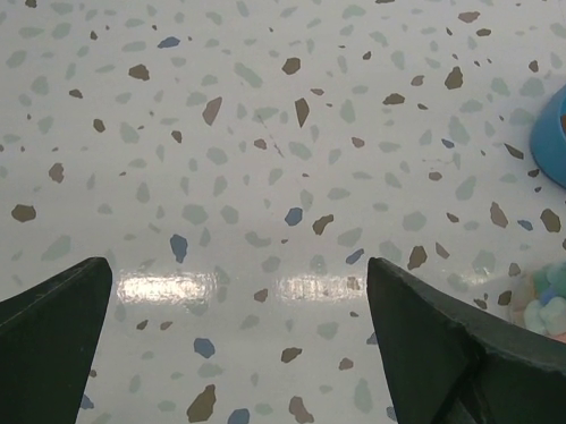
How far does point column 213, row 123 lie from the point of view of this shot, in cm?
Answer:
Looks like 35.8 cm.
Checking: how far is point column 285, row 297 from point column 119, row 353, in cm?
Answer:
12.1 cm or so.
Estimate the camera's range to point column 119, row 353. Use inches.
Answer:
Depth: 11.9 in.
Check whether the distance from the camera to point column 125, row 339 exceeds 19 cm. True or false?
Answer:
True
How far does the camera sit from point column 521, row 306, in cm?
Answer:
Approximately 32.7 cm.
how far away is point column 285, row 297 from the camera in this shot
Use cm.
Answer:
Somewhere near 32.0 cm.
